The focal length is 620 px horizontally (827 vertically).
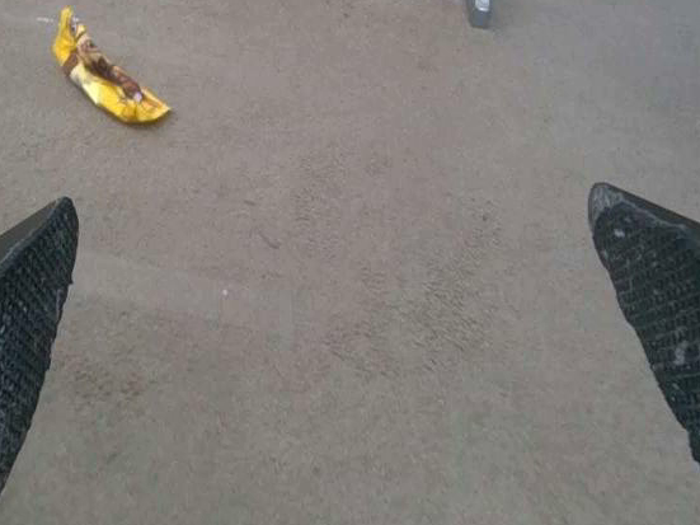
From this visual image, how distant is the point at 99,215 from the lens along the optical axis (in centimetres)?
67.0

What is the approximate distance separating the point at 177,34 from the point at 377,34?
0.361 m

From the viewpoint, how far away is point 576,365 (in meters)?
0.667

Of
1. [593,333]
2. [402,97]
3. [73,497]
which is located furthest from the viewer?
[402,97]

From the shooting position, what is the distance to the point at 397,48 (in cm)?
108.6

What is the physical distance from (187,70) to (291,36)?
0.701 feet

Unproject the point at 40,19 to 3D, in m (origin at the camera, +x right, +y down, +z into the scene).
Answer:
(-0.506, -0.296, 0.937)

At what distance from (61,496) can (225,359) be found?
6.76 inches

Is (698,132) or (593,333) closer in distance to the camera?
(593,333)

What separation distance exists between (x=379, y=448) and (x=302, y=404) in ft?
0.238

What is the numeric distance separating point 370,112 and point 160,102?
309 mm

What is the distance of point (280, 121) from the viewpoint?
86.6 centimetres

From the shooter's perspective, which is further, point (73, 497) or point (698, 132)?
point (698, 132)

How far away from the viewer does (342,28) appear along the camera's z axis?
43.44 inches

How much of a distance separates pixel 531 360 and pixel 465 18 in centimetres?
71.6

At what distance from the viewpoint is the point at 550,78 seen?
1118mm

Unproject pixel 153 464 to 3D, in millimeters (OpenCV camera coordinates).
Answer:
(-160, 122, 494)

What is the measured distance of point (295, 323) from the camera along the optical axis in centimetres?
62.7

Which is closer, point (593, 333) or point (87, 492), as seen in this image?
point (87, 492)

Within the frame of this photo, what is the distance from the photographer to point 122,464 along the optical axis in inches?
19.20

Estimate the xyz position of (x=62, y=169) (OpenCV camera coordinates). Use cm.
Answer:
(-34.8, -8.4, 71.0)

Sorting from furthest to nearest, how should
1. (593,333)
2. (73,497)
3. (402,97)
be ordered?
(402,97)
(593,333)
(73,497)

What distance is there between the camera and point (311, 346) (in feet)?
2.008
